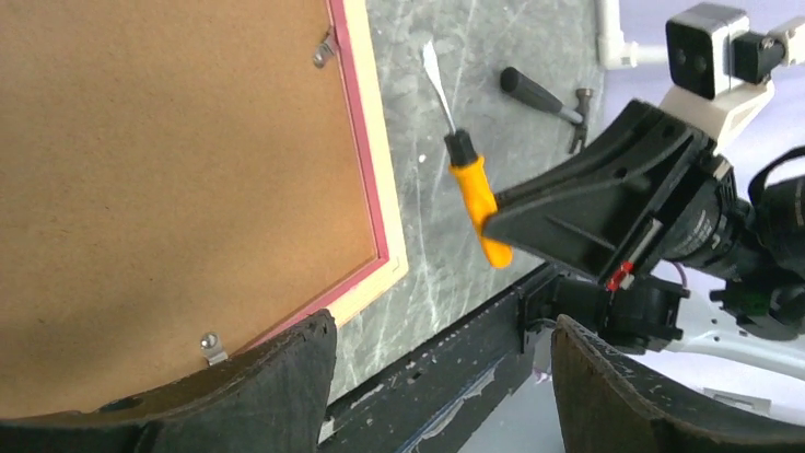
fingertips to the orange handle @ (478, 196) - 4.5 in
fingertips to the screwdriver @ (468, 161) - 4.4 in
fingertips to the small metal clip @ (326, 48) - 5.7 in
